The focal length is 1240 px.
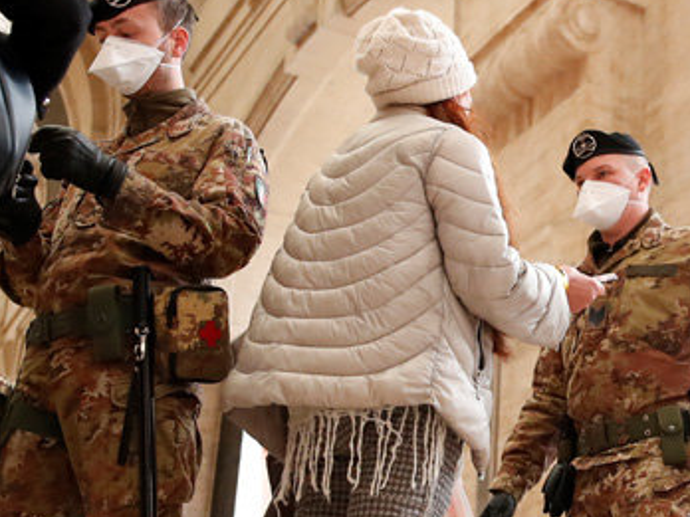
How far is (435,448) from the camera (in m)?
2.52

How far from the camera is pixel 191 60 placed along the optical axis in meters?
15.7

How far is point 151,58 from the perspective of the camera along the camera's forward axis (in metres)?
3.15

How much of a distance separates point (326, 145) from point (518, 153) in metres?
6.25

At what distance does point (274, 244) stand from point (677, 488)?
11.2m

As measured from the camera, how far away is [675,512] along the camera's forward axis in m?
3.21

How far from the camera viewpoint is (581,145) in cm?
413

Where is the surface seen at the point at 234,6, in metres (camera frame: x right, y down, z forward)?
(-1.26, -2.90, 14.48)

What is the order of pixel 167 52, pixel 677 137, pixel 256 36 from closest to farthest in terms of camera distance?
pixel 167 52
pixel 677 137
pixel 256 36

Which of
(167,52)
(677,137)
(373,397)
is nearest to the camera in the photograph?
(373,397)

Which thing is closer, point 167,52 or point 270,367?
point 270,367

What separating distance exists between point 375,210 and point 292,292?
252 mm

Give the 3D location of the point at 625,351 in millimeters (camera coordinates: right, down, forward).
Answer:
(821, 273, 3576)

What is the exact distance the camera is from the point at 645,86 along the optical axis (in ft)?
23.5

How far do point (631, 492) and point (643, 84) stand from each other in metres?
4.34

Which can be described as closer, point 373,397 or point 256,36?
point 373,397

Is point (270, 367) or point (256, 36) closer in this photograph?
point (270, 367)

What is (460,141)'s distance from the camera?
2686mm

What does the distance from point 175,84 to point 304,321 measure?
0.93 meters

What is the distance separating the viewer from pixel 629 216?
3.94 metres

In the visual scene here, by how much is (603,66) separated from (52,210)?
4.60m

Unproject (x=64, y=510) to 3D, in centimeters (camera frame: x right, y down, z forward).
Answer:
(-61, 55, 277)

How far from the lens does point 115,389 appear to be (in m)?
2.73
